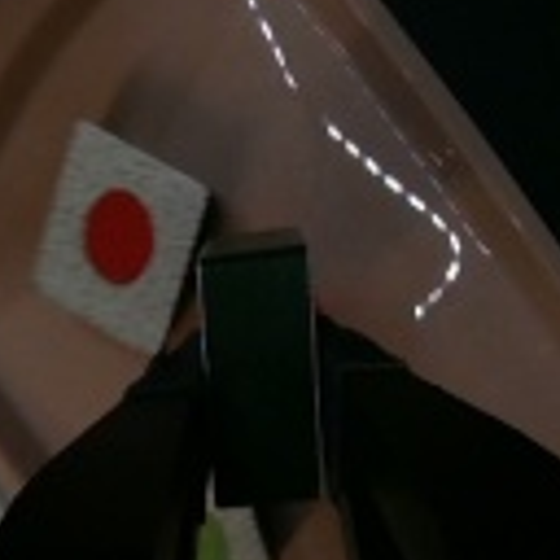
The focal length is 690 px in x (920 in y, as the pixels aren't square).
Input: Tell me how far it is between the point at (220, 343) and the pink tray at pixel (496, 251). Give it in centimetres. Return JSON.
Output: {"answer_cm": 11}
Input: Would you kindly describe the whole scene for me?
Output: The view is dim and looks down into a pinkish-beige tray with shiny reflections on its surface. A dark gripper is around a dark green block, and pale pieces with colored spots lie nearby.
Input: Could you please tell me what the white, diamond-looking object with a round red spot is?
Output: It looks like a toy sushi roll piece, with a white face and a red center.
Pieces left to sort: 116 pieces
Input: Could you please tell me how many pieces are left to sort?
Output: There are 116 pieces left to sort.
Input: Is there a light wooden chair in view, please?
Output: No, there isn't.
